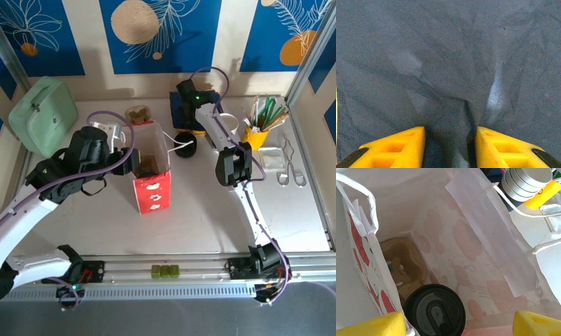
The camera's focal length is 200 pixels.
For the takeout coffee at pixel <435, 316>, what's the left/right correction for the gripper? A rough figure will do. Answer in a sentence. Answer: For the fingers to line up with the takeout coffee at pixel <435, 316>, the hand should shift 3 centimetres to the left.
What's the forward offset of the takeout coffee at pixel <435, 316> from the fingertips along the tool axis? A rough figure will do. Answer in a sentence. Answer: The approach-axis offset between the TCP and the takeout coffee at pixel <435, 316> is 14 centimetres.
